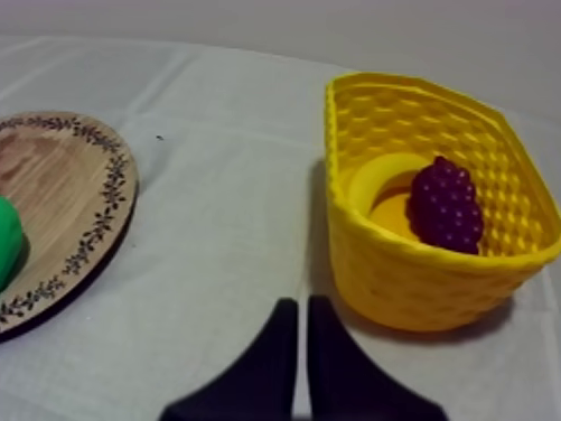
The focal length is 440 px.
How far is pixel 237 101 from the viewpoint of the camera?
51.5 cm

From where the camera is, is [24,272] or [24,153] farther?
[24,153]

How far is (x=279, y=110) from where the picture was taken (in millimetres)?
511

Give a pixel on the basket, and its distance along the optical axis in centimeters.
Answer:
[423,284], 24.9 centimeters

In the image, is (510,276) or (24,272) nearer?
(510,276)

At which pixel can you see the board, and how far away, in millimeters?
[44, 168], 396 millimeters

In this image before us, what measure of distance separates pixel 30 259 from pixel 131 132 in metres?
0.191

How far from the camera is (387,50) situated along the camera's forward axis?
1.938 ft

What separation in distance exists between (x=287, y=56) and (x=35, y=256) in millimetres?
455

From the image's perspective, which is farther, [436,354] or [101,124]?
[101,124]

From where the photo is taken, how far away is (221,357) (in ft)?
0.925

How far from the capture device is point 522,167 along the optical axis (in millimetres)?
331

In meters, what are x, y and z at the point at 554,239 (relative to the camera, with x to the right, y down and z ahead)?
(0.191, 0.020, 0.261)

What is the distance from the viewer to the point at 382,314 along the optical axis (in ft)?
0.957

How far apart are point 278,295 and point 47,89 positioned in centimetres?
43.0

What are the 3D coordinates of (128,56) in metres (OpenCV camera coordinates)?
(-0.226, -0.224, 0.583)

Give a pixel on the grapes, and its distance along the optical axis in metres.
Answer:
(445, 205), 0.354 metres

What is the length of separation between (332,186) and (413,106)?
0.189m

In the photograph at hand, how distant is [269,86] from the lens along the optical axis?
54.7 cm

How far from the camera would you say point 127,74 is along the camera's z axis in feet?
1.796
